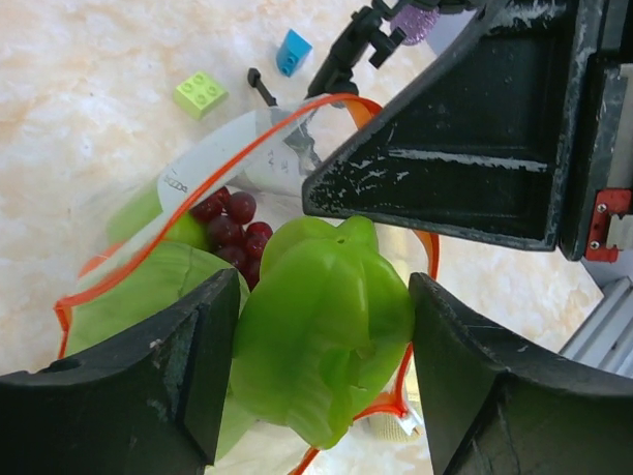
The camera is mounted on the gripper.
(1) Measure the gap from the fingertips to the blue block at column 294, row 51.
Solution: The fingertips are 15.6 in from the blue block at column 294, row 51.
(2) does the gripper need to shift left to line up with the green block at column 201, row 92
(Y/N)
Solution: Y.
(3) I want to know how far the green block at column 201, row 92 is from the camera.
Solution: Close to 16.7 in.
